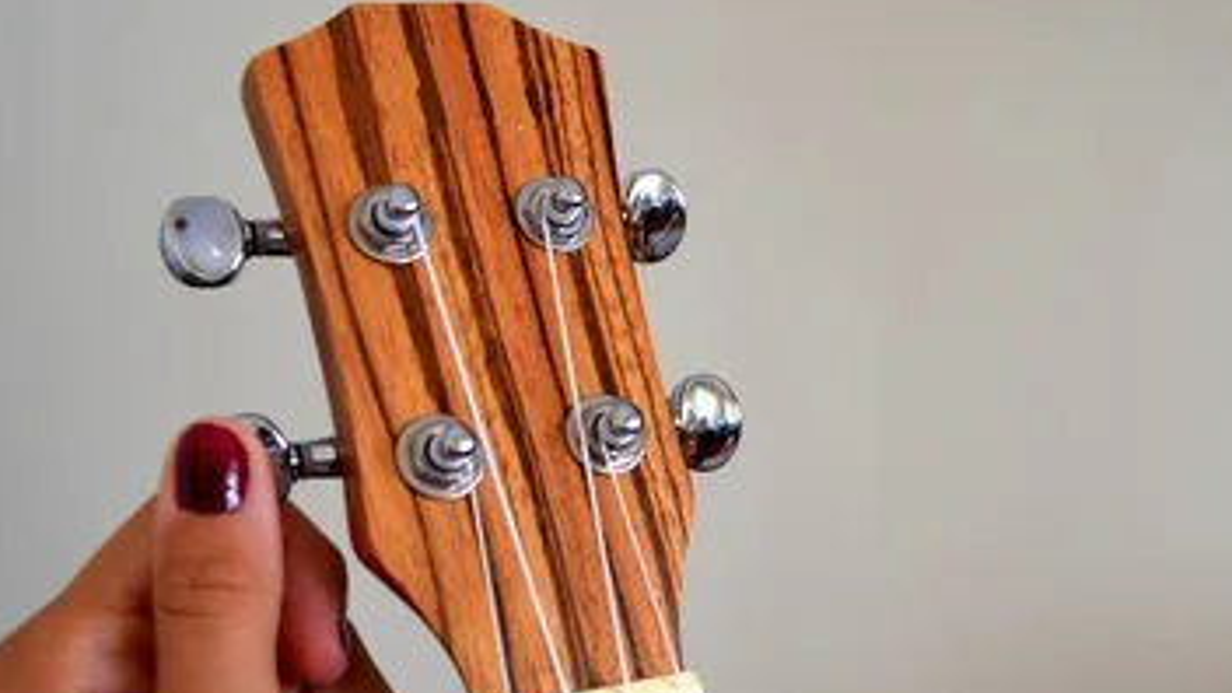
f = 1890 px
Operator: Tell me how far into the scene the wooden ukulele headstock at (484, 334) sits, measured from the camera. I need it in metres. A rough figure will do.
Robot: 0.33
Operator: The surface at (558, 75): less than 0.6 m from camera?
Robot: yes
